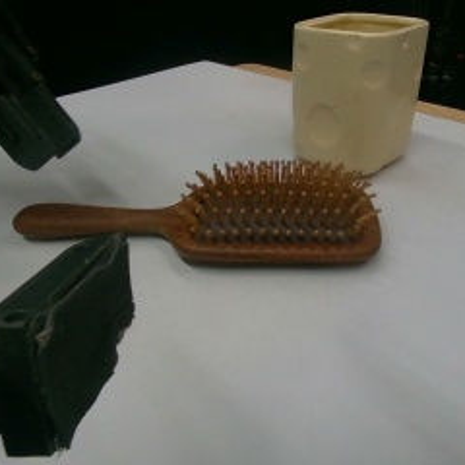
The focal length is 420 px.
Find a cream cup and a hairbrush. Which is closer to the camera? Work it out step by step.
Cream cup: pixel (357, 82), depth ≈ 29.1 cm
Hairbrush: pixel (279, 219), depth ≈ 25.6 cm
Comparison: 25.6 < 29.1
Answer: hairbrush
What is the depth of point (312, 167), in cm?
28.5
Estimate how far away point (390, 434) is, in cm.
16.7
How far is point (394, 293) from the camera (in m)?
0.233
